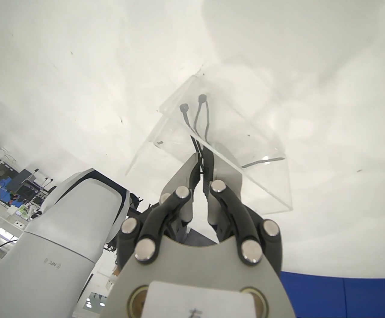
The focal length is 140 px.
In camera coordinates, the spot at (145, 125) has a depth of 133 millimeters.
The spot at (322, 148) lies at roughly 91 millimeters from the camera.
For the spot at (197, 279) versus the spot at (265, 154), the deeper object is the spot at (265, 154).
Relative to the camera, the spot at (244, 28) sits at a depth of 63 millimeters.
